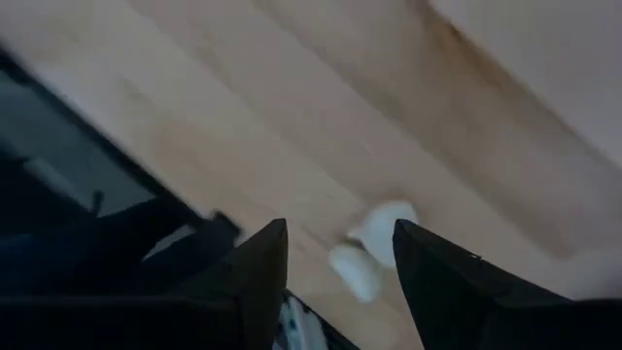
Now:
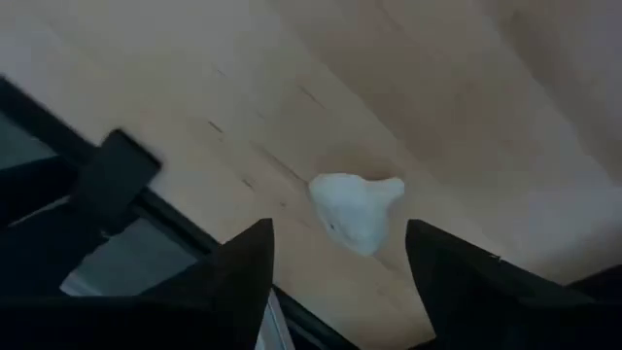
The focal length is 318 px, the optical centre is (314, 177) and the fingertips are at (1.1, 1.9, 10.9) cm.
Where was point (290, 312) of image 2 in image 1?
[331, 337]
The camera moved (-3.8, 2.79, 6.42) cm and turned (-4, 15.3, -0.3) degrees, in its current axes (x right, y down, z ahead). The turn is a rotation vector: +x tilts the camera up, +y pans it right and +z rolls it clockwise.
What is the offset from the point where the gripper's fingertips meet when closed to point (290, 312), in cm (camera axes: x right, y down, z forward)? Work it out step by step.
Same point in image 1: (331, 337)
Lens distortion: small
With the camera's turn undone = (331, 337) rotated by (4, -15.3, 0.3) degrees = (245, 313)
Disparity in x = 245 - 290 = -45 px
Pixels from centre = 245 - 314 = -69 px
Depth = (focal length * move right - pixels from centre * move ahead) / disparity = (318 * (-3.8) - (-69) * 6.42) / (-45) = (-1208.4 - (-442.98)) / (-45) = -765.42 / (-45) = 17.0 cm
Right of the camera = (x - centre x) * depth / focal length = (290 - 314) * 17.0 / 318 = -1.3 cm
Down from the camera = (y - centre y) * depth / focal length = (312 - 177) * 17.0 / 318 = 7.2 cm
From the fingertips = (right, down, depth) - fingertips = (-1.3, 7.2, 17.0) - (1.1, 1.9, 10.9) = (-2.4, 5.3, 6.1) cm
Between the fingers? no
